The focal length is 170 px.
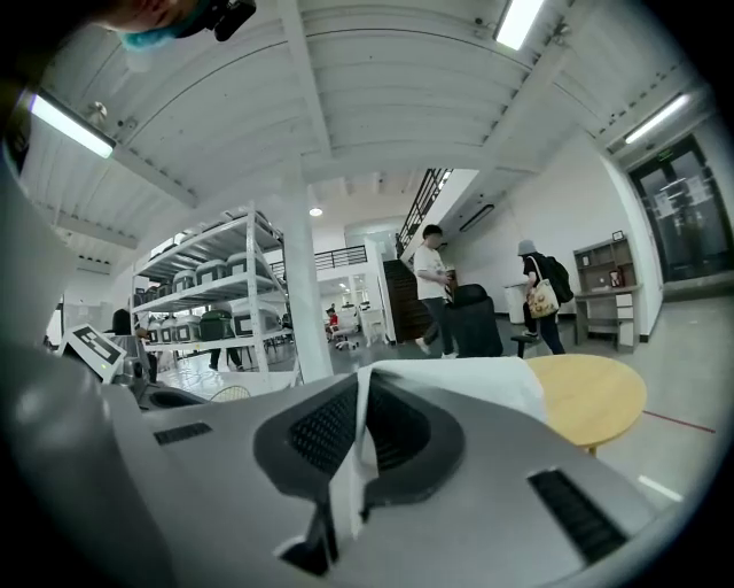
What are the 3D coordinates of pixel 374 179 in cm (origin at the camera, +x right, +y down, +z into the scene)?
(25.9, -453.5, 630.5)

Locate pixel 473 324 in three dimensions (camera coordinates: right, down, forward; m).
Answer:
(0.899, 0.282, 1.336)

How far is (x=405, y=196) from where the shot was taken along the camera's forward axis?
24.302 feet

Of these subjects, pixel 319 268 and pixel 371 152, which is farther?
pixel 319 268

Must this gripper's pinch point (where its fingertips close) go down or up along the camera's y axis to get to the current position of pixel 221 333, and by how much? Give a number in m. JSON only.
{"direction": "down", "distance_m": 0.280}

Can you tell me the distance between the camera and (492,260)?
346.7cm

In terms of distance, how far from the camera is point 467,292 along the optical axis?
1387mm

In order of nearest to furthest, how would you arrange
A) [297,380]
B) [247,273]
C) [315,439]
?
[315,439]
[247,273]
[297,380]

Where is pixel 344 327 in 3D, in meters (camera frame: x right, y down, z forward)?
(-0.555, 0.861, 4.021)

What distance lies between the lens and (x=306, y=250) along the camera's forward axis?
1.495 m

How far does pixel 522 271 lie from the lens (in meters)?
2.676

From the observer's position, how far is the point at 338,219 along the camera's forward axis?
731.9cm

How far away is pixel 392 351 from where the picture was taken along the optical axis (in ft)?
9.127

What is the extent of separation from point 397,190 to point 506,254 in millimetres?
5954

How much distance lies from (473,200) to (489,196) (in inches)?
14.27

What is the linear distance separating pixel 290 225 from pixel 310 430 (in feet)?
5.693

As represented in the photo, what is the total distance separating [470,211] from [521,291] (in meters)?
2.077

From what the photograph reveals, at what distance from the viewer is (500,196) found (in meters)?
2.755

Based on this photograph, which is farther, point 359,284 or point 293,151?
point 359,284

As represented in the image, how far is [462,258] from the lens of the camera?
4.685 meters

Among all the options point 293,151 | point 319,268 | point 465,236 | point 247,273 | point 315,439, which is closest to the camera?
point 315,439

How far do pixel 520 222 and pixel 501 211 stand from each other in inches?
20.56

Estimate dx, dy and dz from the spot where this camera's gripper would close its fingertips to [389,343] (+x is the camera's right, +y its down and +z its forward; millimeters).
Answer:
(437, 1006, 3288)

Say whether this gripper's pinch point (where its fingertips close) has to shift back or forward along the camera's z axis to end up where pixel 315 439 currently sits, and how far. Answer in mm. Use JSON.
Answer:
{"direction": "back", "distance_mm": 39}

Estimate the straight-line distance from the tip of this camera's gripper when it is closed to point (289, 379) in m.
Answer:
1.523

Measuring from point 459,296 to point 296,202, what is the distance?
1.757 meters

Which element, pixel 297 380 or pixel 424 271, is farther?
pixel 424 271
